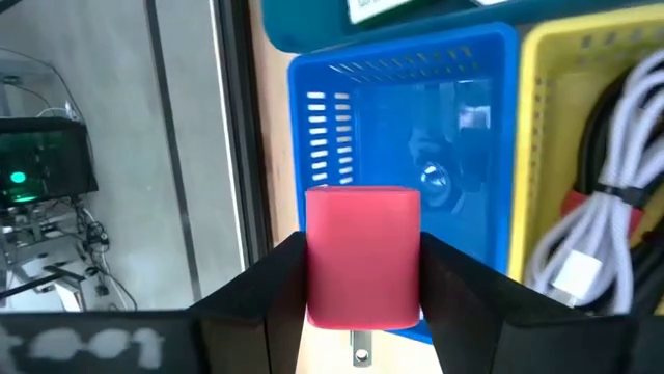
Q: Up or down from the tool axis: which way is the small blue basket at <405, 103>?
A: You'd move up.
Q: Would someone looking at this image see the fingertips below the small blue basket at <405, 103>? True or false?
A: True.
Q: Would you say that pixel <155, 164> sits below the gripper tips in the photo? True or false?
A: False.
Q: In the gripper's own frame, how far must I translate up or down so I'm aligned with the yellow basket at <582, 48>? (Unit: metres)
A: The gripper should go 0.063 m up.
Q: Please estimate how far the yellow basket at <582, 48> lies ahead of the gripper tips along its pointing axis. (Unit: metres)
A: 0.050 m or so.
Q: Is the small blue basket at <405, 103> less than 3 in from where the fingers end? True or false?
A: False
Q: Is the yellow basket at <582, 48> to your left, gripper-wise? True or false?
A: False
